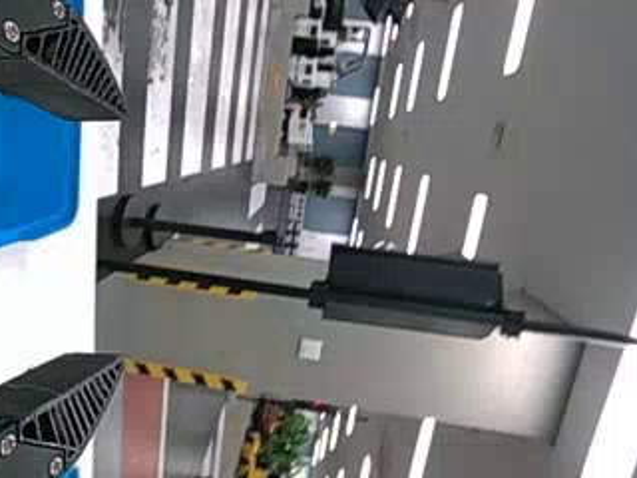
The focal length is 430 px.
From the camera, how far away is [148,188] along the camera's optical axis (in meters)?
2.693

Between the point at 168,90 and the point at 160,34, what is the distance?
0.371m

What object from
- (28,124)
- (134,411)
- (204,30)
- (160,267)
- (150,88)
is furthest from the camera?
(204,30)

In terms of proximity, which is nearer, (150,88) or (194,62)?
(150,88)

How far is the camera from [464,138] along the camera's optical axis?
5.277 metres

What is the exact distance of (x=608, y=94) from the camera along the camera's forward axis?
2786 millimetres

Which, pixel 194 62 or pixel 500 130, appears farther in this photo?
pixel 500 130

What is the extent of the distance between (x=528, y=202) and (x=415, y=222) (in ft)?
10.123

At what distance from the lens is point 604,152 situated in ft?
8.978

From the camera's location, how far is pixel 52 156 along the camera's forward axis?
41.0 centimetres

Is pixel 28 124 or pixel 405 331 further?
pixel 405 331

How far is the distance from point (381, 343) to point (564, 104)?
2218 mm

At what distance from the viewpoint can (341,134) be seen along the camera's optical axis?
39.414 ft

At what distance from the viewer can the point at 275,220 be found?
36.159ft

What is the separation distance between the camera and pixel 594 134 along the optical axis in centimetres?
285.1

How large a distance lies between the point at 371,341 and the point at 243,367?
0.802m

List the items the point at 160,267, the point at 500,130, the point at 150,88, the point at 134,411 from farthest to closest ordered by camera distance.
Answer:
the point at 500,130 > the point at 134,411 > the point at 150,88 > the point at 160,267

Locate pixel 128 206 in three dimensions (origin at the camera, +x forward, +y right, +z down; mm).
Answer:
(2435, -1116, -192)

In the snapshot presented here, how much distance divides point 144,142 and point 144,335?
120.0 centimetres

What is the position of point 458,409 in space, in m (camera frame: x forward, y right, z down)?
(2.693, 0.845, 1.037)

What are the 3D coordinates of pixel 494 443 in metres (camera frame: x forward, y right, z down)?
(3.375, 1.325, 1.550)

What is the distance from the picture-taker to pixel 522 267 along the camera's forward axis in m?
3.476

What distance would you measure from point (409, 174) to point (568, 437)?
5.736m
